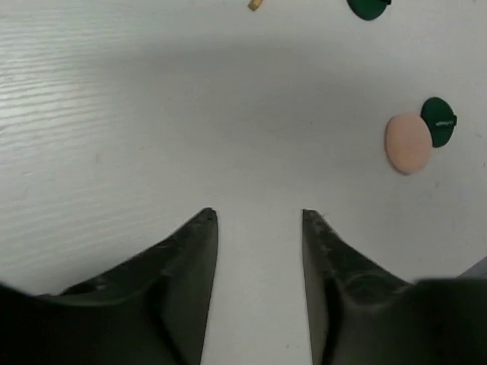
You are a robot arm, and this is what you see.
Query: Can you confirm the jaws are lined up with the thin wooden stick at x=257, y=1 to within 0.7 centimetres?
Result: no
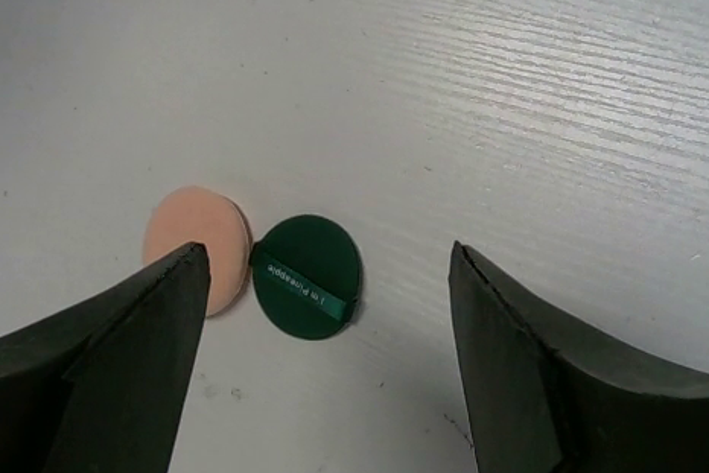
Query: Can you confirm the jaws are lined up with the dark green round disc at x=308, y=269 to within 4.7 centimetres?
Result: no
